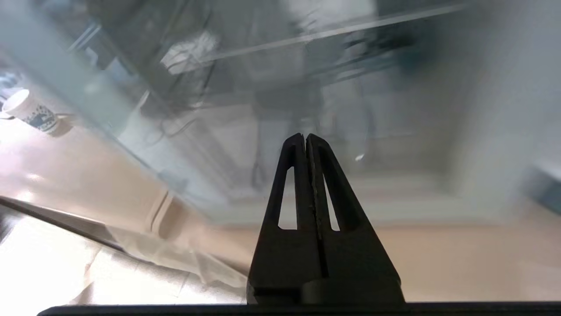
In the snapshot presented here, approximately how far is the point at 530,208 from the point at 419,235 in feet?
0.42

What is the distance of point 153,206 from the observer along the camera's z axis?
1.567ft

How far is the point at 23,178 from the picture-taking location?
0.70 meters

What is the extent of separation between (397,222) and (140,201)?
0.44m

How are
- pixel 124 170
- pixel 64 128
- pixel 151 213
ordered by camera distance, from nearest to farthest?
pixel 151 213 → pixel 124 170 → pixel 64 128

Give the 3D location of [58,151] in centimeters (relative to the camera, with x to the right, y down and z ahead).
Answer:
(-56.5, -1.7, 72.0)

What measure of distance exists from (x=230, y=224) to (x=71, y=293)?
5.488 ft

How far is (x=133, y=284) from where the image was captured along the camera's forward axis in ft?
4.82

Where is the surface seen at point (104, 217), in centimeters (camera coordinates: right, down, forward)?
(-33.4, 11.2, 53.6)

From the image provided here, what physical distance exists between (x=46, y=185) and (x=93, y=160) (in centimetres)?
12.3

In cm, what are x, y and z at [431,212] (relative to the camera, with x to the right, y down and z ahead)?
(18.6, 6.7, 35.5)

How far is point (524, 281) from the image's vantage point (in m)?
0.30

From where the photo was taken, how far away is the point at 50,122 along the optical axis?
0.79 metres

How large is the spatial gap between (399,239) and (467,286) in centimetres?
8.2

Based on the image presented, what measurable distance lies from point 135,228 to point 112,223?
0.189 feet

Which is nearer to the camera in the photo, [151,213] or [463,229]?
[463,229]

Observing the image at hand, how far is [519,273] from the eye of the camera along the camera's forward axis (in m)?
0.31

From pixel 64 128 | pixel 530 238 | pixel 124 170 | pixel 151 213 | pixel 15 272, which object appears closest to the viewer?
pixel 530 238

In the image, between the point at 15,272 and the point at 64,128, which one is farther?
the point at 15,272

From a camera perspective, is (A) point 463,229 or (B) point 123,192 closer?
(A) point 463,229

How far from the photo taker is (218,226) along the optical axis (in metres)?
0.45

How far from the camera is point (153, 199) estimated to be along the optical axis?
525 mm

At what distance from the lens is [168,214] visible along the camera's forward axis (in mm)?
479
